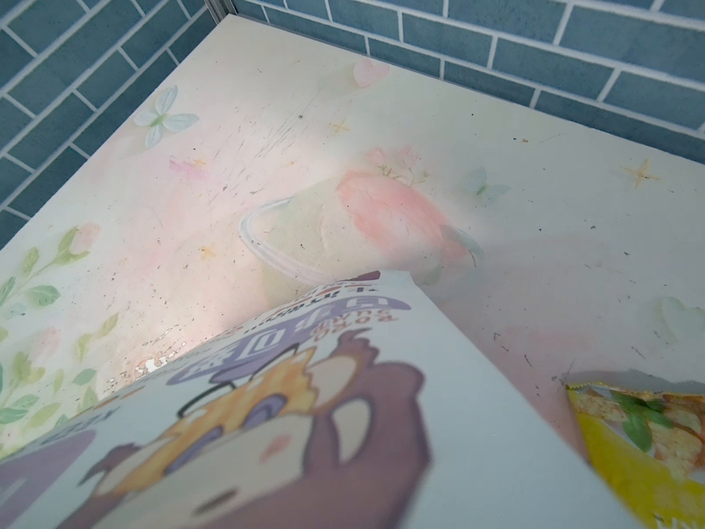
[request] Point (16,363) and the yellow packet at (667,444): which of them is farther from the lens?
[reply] point (16,363)
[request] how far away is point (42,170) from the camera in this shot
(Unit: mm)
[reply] 485 mm
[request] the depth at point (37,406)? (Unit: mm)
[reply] 329 mm
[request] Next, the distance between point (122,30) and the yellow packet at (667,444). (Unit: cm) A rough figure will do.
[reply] 78 cm
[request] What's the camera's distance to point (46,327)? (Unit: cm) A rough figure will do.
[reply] 37 cm
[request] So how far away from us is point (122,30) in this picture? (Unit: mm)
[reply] 492 mm
